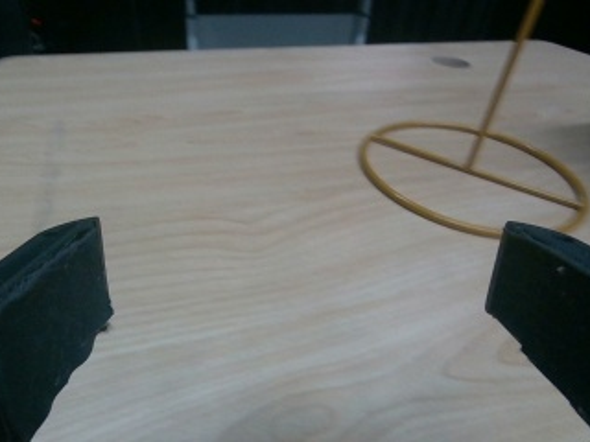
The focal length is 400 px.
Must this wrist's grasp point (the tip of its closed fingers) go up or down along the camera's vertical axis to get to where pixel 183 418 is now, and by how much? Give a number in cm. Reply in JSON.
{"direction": "down", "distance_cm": 6.7}

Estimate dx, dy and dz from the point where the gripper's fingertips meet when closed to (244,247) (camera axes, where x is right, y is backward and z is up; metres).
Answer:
(-0.029, -0.111, -0.008)

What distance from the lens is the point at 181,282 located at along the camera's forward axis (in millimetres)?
200

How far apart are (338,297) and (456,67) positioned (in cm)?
45.1

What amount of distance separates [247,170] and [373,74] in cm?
27.4

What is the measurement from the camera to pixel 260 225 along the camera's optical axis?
24.3 centimetres

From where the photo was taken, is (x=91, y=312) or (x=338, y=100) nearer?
(x=91, y=312)

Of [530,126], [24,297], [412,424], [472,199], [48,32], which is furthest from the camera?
[48,32]

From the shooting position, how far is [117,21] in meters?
1.538

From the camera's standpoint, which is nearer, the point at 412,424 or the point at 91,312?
the point at 91,312

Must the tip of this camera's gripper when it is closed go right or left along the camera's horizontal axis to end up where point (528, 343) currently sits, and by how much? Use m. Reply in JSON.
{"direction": "right", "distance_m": 0.048}

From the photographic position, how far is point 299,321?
7.44 inches

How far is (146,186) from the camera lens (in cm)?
26.2

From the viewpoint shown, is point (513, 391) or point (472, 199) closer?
point (513, 391)

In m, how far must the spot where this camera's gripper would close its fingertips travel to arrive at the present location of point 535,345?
0.059

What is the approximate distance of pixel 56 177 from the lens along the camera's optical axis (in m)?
0.261

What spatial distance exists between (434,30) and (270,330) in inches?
106.99

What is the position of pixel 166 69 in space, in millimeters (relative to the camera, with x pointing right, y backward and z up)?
(-148, -449, 175)

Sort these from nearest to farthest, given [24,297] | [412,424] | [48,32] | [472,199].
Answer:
[24,297] < [412,424] < [472,199] < [48,32]

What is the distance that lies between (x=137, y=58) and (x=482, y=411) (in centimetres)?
49.1

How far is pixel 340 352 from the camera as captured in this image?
0.178 meters

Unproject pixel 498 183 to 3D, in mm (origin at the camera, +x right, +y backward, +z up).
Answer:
(149, -308, 28)

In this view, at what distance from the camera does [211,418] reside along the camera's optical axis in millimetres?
149

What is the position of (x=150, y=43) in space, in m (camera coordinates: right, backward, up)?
(-0.605, -1.620, 0.744)

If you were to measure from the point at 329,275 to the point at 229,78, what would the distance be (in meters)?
0.307

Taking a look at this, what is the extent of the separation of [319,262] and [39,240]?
16.3 centimetres

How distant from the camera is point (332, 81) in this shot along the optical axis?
45.5cm
